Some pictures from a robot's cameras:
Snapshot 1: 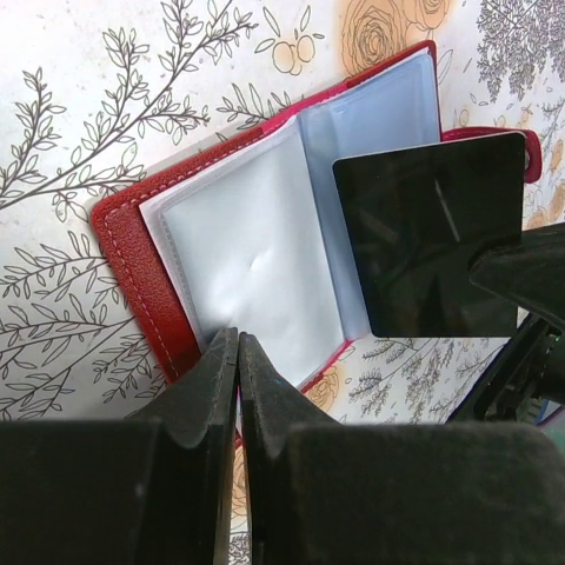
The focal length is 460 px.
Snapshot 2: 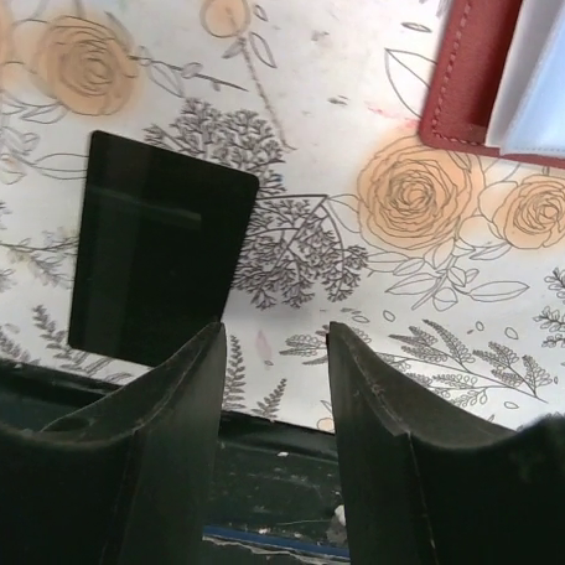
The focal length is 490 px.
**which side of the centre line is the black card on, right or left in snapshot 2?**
Left

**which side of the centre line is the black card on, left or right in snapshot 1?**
Right

